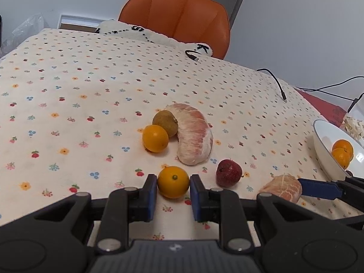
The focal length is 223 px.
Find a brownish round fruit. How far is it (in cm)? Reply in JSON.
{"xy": [165, 123], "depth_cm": 21.9}
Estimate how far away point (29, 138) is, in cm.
16.6
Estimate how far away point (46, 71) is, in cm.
26.0
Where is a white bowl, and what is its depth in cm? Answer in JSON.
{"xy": [356, 163], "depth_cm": 32.9}
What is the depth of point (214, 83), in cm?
41.4
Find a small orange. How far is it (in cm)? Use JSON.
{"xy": [173, 182], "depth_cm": 15.5}
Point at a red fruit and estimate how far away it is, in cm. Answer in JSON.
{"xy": [229, 173], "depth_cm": 19.0}
